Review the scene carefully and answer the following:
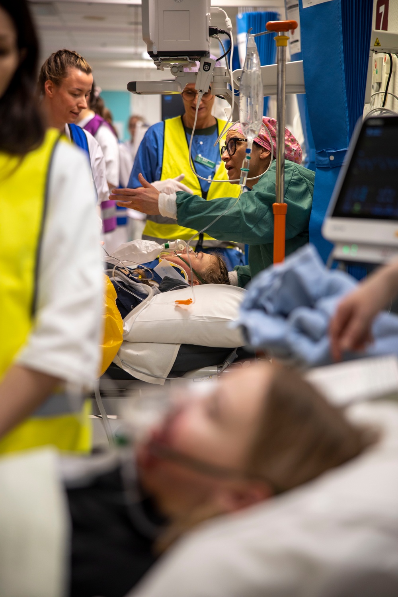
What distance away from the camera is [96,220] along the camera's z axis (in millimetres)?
1028

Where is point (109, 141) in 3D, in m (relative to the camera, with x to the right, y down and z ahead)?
(-0.87, -1.52, 5.33)

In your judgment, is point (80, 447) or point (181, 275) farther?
point (181, 275)

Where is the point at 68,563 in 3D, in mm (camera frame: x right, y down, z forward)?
(-205, 417, 863)

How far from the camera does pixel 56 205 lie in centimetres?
98

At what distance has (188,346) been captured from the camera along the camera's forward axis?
2.29 metres

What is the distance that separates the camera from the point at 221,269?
2.83 metres

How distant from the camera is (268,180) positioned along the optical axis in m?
2.46

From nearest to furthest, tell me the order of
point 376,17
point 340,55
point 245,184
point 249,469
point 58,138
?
point 249,469 → point 58,138 → point 340,55 → point 245,184 → point 376,17

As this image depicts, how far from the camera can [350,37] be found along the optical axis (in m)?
2.25

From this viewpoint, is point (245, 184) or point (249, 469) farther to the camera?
point (245, 184)

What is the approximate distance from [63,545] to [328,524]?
1.32 ft

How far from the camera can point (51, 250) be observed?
3.18 feet

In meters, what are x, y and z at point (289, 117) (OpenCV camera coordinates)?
(1.13, -2.28, 6.91)

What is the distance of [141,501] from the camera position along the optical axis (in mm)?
949

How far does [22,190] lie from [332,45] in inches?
67.8

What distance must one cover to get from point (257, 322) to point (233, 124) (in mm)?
1678

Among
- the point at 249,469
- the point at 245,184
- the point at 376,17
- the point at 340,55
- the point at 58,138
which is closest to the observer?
the point at 249,469

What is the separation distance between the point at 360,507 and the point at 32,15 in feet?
3.35

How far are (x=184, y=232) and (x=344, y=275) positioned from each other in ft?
7.91

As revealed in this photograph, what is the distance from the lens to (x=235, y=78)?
238cm

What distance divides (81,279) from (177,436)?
32 centimetres

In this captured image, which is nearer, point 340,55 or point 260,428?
point 260,428
